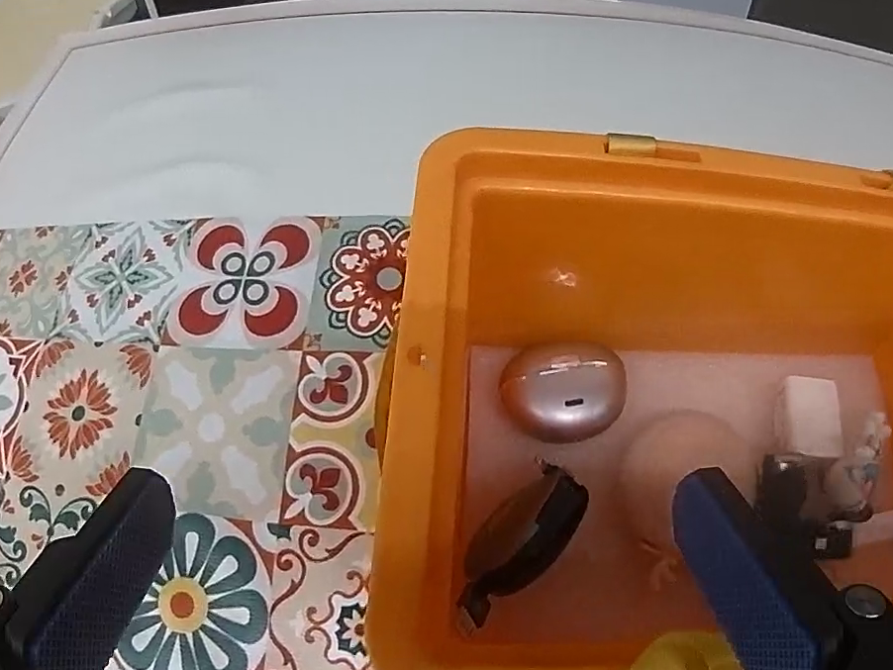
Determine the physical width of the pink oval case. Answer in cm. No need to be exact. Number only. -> 6
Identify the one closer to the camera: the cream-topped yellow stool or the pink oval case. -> pink oval case
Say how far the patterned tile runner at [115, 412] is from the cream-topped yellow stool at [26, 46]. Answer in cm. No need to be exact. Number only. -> 118
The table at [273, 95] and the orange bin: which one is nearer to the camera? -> orange bin
